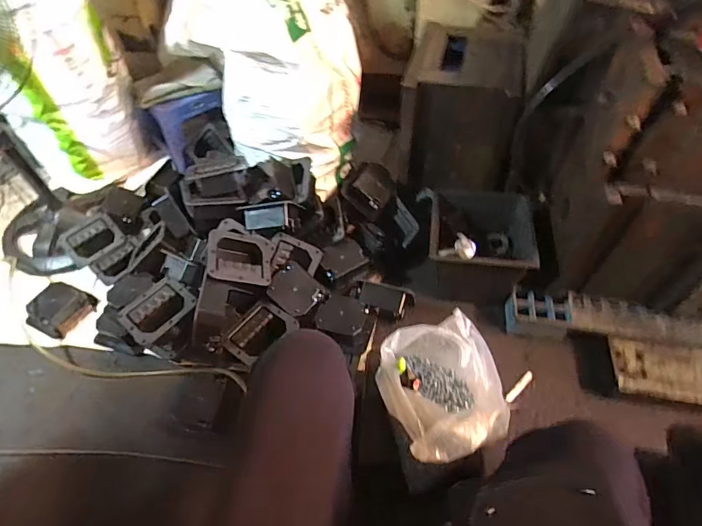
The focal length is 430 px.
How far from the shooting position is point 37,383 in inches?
41.70

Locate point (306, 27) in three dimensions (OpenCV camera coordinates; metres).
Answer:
(-0.116, -0.606, 1.096)

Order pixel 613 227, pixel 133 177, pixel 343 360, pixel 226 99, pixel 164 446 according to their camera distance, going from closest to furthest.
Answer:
pixel 343 360 → pixel 613 227 → pixel 164 446 → pixel 226 99 → pixel 133 177

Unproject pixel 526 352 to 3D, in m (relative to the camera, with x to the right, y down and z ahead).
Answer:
(0.440, 0.223, 1.067)

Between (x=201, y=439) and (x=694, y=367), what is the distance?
1166 millimetres

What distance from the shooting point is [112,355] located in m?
1.097

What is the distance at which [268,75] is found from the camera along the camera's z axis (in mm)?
1075

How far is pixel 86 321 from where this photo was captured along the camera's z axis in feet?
3.818

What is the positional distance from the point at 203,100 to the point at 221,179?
542mm

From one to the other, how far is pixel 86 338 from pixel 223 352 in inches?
17.64

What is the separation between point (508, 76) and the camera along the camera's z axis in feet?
3.316

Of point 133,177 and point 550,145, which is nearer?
point 550,145

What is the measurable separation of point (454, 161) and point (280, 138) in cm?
47.5

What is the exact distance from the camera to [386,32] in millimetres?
1327

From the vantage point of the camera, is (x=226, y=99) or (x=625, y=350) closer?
(x=625, y=350)

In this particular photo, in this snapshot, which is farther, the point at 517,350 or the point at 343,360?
the point at 517,350

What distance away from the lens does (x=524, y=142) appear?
1043mm

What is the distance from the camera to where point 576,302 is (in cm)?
102.8

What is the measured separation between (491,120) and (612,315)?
549 millimetres

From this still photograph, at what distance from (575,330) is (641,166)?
0.416 metres

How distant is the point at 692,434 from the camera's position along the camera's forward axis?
1.581ft

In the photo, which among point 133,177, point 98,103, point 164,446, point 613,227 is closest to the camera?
point 613,227

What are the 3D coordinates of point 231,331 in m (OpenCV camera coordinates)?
(-0.272, 0.156, 0.968)
